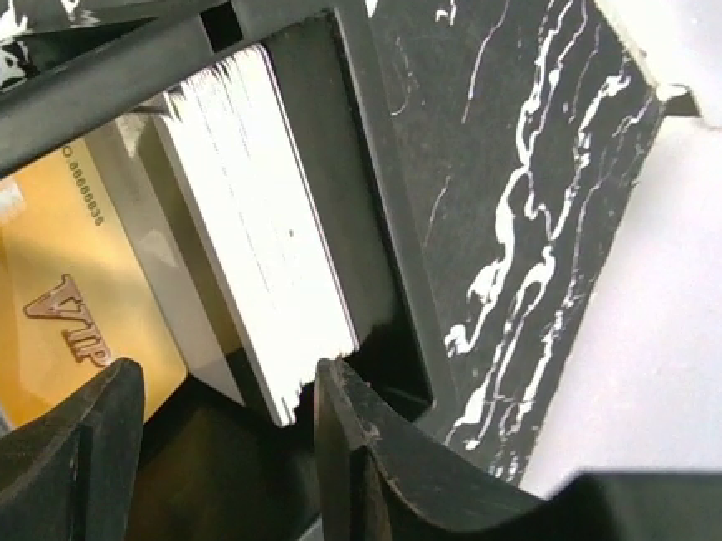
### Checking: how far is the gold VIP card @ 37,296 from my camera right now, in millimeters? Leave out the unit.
161

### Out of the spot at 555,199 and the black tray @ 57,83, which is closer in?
black tray @ 57,83

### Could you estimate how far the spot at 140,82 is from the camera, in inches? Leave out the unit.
4.3

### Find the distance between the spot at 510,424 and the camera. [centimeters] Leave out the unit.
38.1

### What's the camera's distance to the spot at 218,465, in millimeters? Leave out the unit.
180

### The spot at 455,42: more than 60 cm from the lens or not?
No

